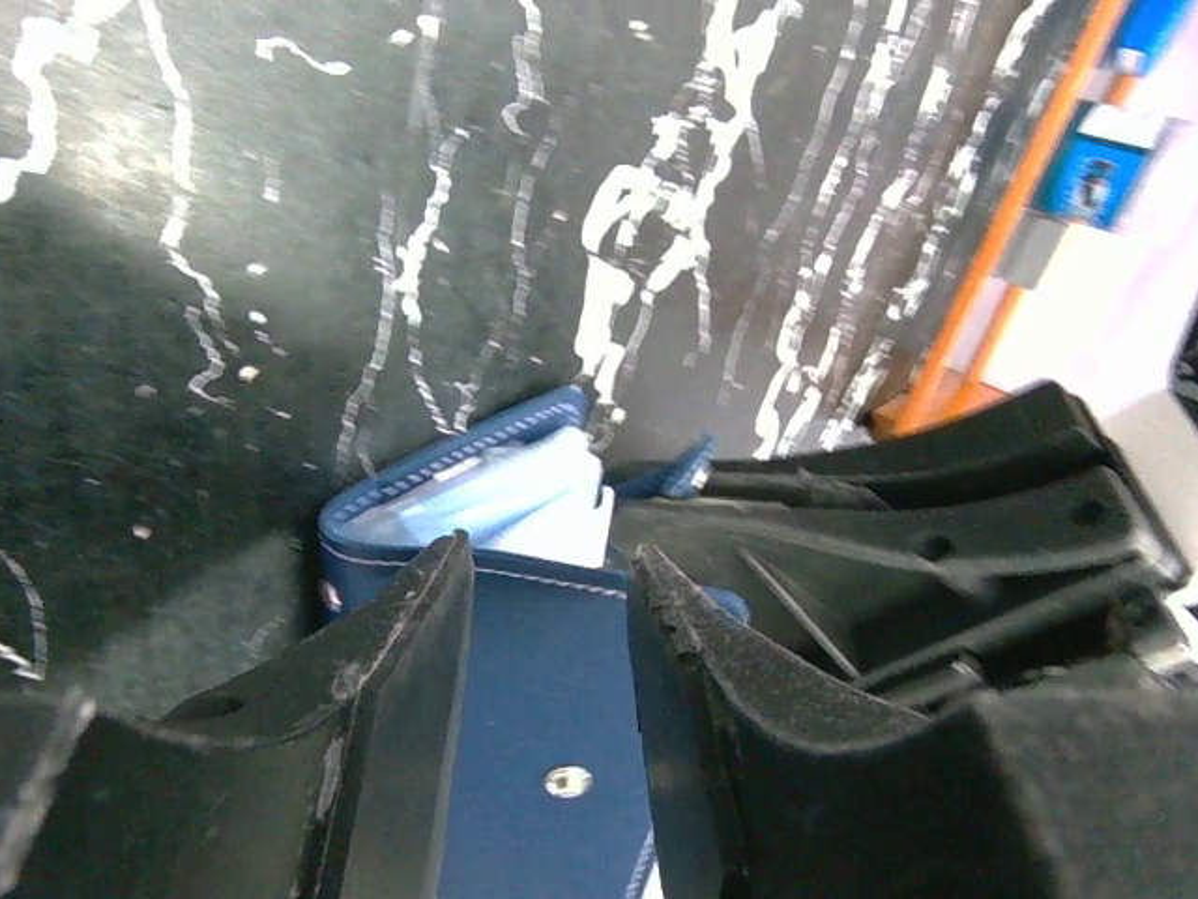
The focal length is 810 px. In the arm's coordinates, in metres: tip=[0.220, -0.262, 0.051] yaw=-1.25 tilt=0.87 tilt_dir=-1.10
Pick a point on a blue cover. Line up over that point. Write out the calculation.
Blue cover: at (538, 843)
Going straight down, the gripper lands at: (541, 553)
Gap right in the image ≈ -0.023 m
Gap up in the image ≈ -0.060 m
Image right, in the arm's axes = (cos(yaw), sin(yaw)) = (cos(-1.25), sin(-1.25)) = (0.315, -0.949)
Image up, in the arm's axes = (-sin(yaw), cos(yaw)) = (0.949, 0.315)
Move = gap right × image right + gap up × image up = -0.023 × (0.315, -0.949) + (-0.060) × (0.949, 0.315) = (-0.064, 0.003) m
Goal = tip + move = (0.220, -0.262) + (-0.064, 0.003) = (0.156, -0.259) m
Distance to move = √((-0.064)² + 0.003²) = 0.064 m
Lined up before moving (within 0.02 m)? 0.064 ≥ 0.02, so no
